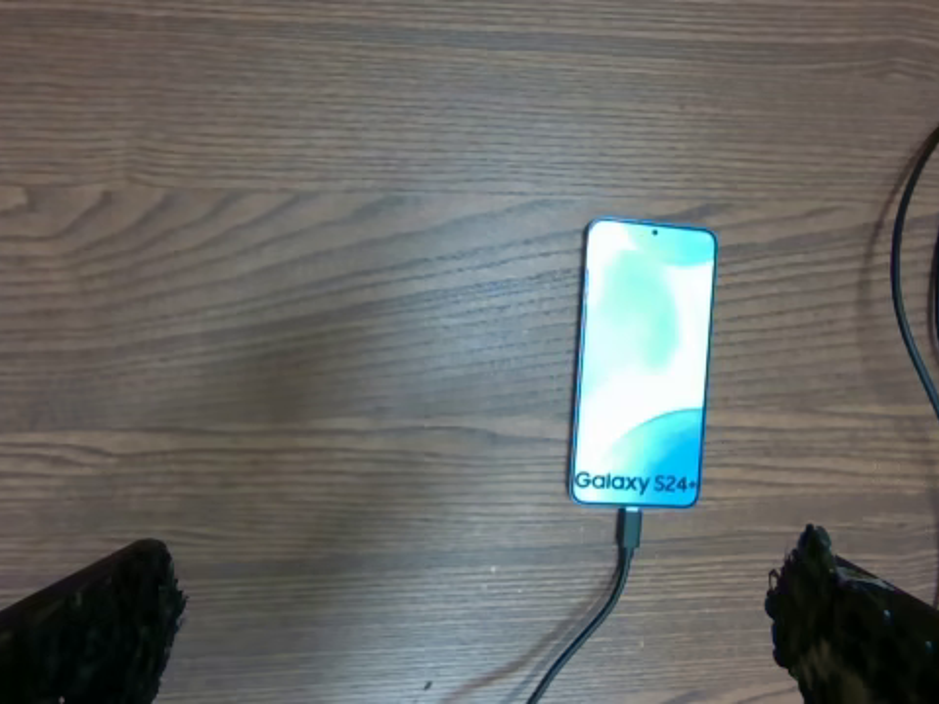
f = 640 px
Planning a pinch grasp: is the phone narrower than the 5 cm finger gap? no
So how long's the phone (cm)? 15.6
